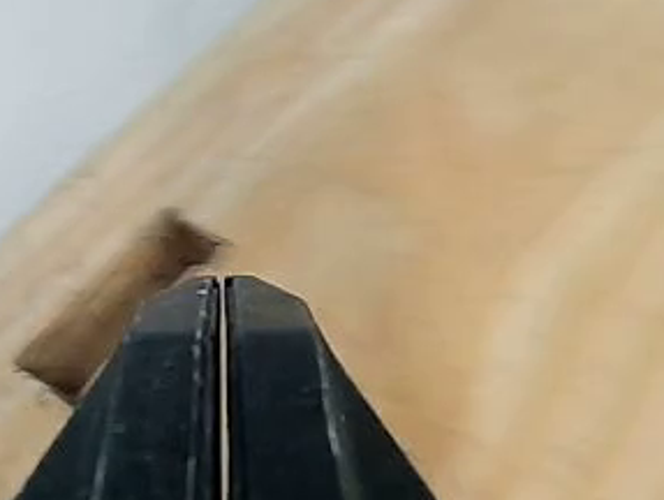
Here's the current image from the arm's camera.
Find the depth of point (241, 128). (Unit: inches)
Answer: It's 5.4 inches away.
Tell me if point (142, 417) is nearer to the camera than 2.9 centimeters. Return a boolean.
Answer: False
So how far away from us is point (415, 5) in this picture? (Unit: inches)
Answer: Point (415, 5) sits about 6.2 inches away.
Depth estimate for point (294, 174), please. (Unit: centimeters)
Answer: Close to 13.4 centimeters.
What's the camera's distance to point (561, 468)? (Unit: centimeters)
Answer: Somewhere near 11.8 centimeters.
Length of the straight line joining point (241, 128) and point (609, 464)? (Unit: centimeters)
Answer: 8.6 centimeters or so.
